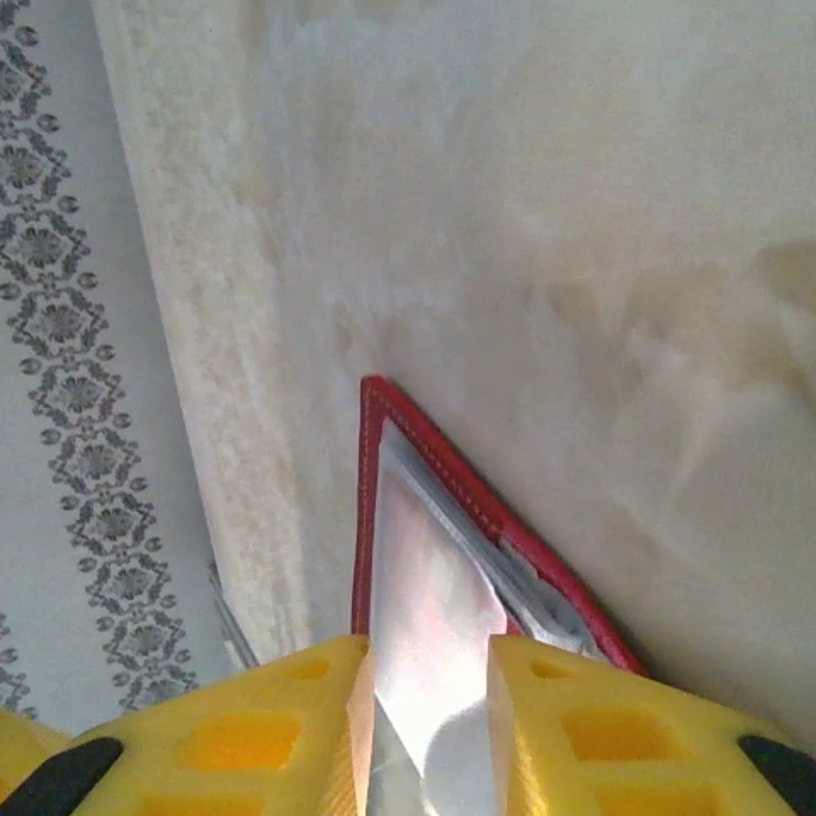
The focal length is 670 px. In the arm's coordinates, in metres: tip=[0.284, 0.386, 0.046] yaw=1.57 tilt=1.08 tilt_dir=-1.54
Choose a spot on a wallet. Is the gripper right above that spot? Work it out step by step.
Wallet: at (454, 573)
Spot straight below the gripper: (617, 586)
Error right in the image ≈ -0.035 m
Error up in the image ≈ -0.019 m
Image right, in the arm's axes = (cos(yaw), sin(yaw)) = (cos(1.57), sin(1.57)) = (0.001, 1.000)
Image up, in the arm's axes = (-sin(yaw), cos(yaw)) = (-1.000, 0.001)
Move = error right · image right + error up · image up = -0.035 · (0.001, 1.000) + (-0.019) · (-1.000, 0.001) = (0.019, -0.035) m
New position = tip + move = (0.284, 0.386) + (0.019, -0.035) = (0.303, 0.351) m
Length of the move = √(0.019² + (-0.035)²) = 0.040 m
Lined up (within 0.02 m)? 0.040 ≥ 0.02, so no
